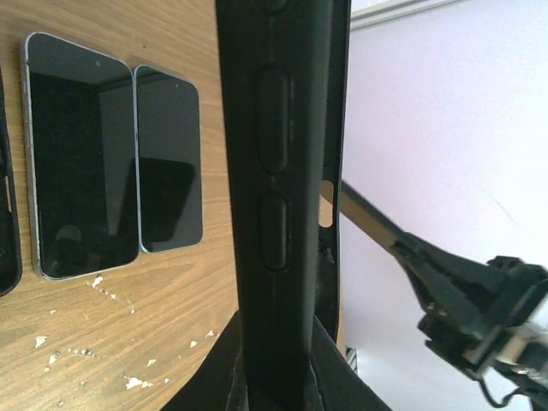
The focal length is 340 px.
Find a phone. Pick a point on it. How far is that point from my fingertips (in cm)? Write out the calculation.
Where the fingertips would meet: pixel (275, 329), depth ~ 9.5 cm
Phone: pixel (77, 87), depth ~ 21.0 cm
Ahead = object depth - fingertip depth = 21.0 - 9.5 = 11.5 cm
Right of the fingertips ~ -12.4 cm
Down from the fingertips ~ -11.1 cm
Total distance = sqrt(ahead**2 + right**2 + down**2) = sqrt(11.5**2 + (-12.4)**2 + (-11.1)**2) = 20.2 cm
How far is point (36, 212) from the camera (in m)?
0.19
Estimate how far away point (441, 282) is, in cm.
25.8
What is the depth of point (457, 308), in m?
0.25
